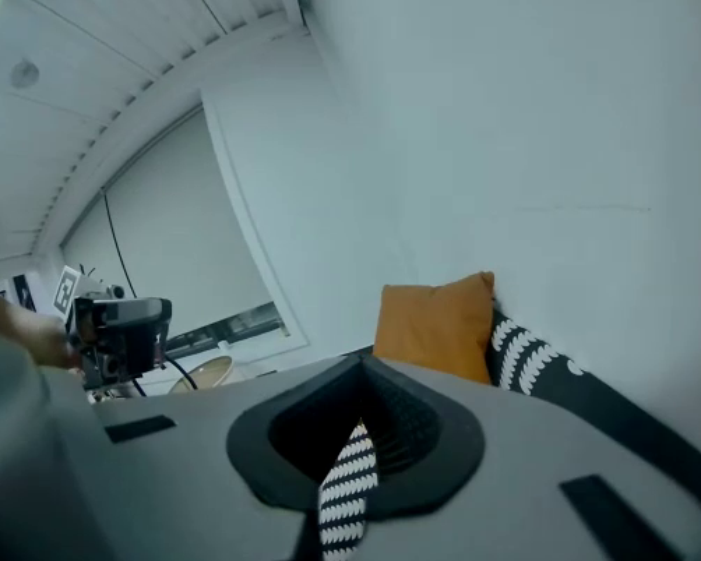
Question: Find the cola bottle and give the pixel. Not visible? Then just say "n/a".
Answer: n/a

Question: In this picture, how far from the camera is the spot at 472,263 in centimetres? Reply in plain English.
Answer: The spot at 472,263 has a depth from the camera of 54.4 cm.

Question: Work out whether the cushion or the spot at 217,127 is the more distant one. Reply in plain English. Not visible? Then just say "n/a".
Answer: Checking the cushion against the spot at 217,127, the farther from the camera turns out to be the spot at 217,127.

